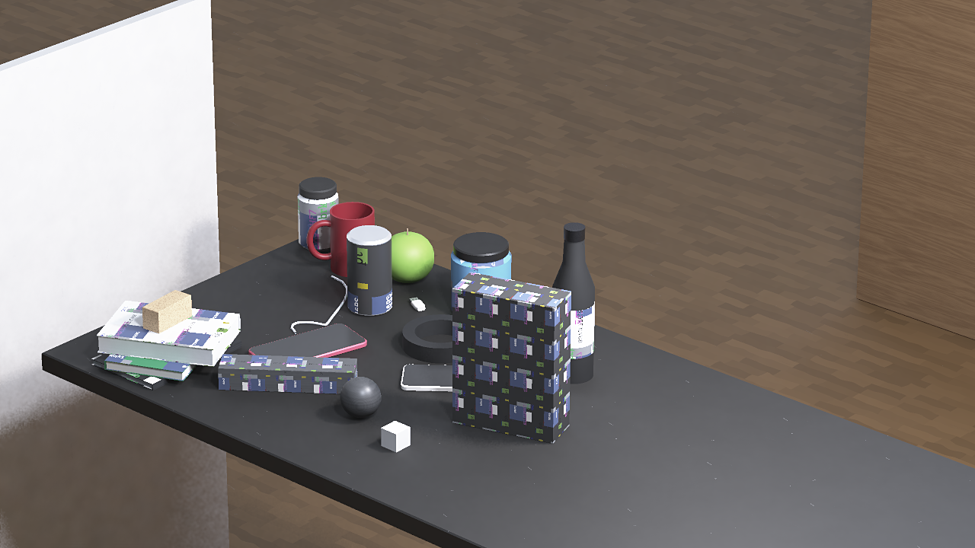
Between the bottle at pixel (580, 302) and the spot at (145, 486), what's closest to the camera?
The bottle at pixel (580, 302)
Between the spot at (445, 259) and the book at pixel (174, 342), what's closest to the camera?
The book at pixel (174, 342)
Between the spot at (541, 504) and the spot at (154, 426), what's closest to the camera?
The spot at (541, 504)
What distance is there between the book at pixel (174, 342) and the phone at pixel (314, 343)? Answer in m. A rough figure will do.
0.2 m
what depth is the phone at pixel (314, 343) at
Answer in m. A rough figure will do.
4.9 m
